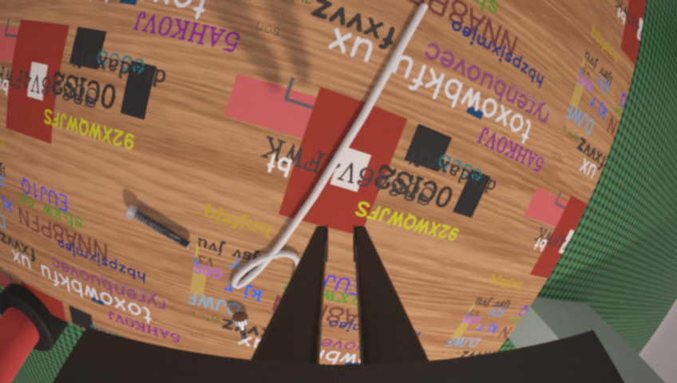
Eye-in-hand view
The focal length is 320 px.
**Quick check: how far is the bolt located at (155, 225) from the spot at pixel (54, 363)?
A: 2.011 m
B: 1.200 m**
A

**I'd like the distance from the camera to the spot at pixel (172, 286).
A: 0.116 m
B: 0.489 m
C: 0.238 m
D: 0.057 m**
C

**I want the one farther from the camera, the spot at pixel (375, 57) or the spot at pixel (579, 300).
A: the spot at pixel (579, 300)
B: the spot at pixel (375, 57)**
A

